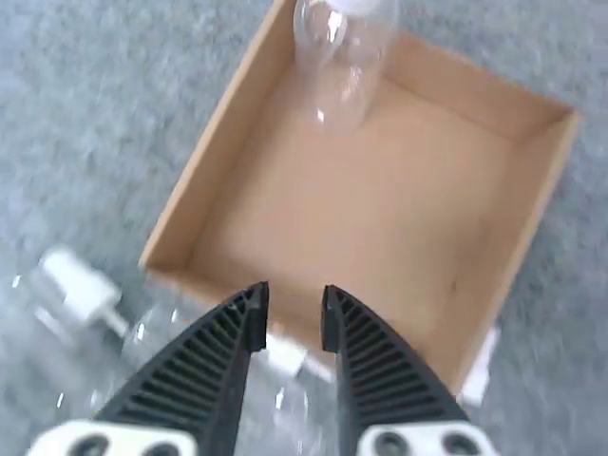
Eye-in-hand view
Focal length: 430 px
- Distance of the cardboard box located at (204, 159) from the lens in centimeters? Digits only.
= 21.2
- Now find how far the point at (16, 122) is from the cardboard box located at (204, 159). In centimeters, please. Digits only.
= 13.3
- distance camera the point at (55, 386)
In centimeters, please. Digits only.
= 23.7
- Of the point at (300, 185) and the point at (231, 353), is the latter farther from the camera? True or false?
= False.
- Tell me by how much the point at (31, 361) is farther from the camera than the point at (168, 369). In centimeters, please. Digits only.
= 13.3
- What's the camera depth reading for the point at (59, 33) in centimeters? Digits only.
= 26.2
